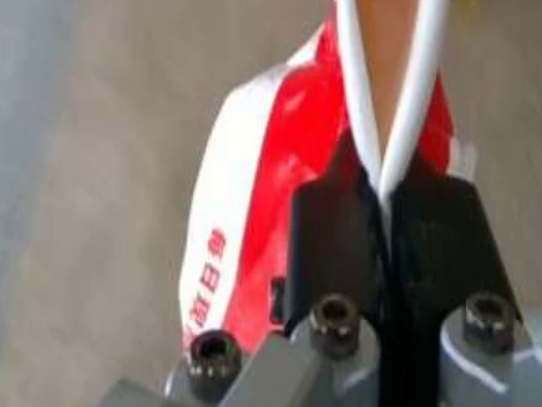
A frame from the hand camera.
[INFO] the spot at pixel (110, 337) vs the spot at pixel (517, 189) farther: the spot at pixel (110, 337)
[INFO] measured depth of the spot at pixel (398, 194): 12.1 centimetres
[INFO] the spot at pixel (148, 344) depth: 48.8 centimetres
